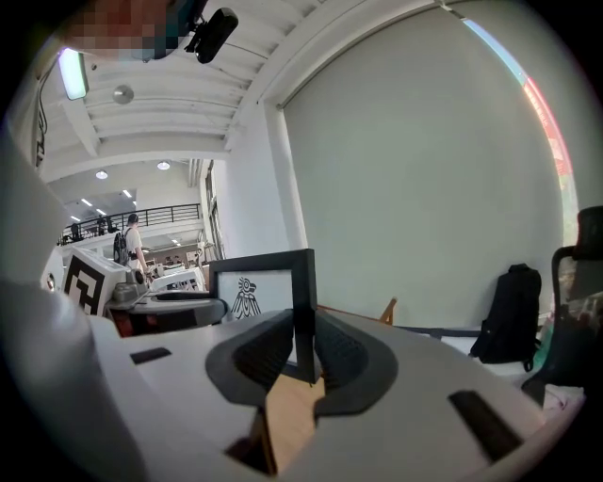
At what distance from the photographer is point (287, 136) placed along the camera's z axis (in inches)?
50.23

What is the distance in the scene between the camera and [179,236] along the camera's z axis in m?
6.01

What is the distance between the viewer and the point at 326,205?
1088 millimetres

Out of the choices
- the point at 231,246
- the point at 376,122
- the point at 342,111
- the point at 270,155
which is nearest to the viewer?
the point at 376,122

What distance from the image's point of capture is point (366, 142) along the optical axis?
0.77 metres

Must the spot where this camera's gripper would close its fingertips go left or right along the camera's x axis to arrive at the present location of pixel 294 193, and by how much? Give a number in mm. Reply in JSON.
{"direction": "left", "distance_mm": 74}

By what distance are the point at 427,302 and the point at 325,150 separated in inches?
49.97

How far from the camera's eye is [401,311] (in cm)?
76.9

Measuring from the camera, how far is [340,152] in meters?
0.92

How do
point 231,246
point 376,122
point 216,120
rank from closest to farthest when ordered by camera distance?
point 376,122 < point 216,120 < point 231,246

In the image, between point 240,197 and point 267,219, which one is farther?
point 240,197

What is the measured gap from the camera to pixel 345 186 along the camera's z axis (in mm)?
946

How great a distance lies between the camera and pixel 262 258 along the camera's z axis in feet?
0.42

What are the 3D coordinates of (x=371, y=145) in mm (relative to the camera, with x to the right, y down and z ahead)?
(432, -606, 751)

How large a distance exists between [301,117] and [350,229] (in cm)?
115.0

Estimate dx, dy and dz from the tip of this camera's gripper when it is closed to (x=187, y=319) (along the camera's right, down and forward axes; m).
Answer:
(-0.112, 0.028, 0.005)

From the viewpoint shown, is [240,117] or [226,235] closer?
[240,117]

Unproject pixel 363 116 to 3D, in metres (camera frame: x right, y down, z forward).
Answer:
(0.401, -0.837, 0.730)

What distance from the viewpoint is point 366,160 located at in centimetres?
80.1

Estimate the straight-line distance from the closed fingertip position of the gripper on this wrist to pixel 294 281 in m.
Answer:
0.02

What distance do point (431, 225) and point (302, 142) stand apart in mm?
1197

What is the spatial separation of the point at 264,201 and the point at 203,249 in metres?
5.70

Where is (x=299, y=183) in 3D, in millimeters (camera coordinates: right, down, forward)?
(-37, -538, 1261)

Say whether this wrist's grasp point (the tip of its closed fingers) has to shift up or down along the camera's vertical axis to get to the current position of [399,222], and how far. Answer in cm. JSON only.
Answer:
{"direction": "up", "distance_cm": 16.1}

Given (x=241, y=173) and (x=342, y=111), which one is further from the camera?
(x=241, y=173)

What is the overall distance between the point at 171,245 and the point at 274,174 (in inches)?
310.48

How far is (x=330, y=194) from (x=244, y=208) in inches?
48.20
